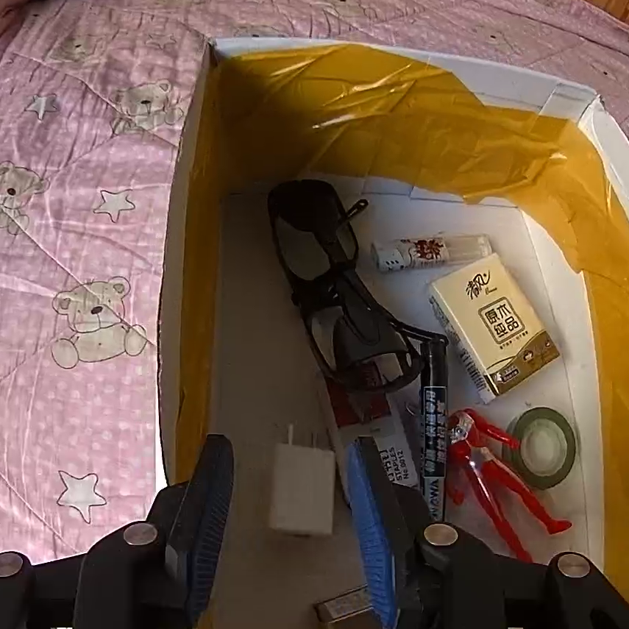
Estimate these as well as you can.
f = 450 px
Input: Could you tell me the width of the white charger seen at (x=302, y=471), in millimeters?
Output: My estimate is 30 millimeters.
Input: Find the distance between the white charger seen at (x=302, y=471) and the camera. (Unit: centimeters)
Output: Estimated at 21.1 centimeters.
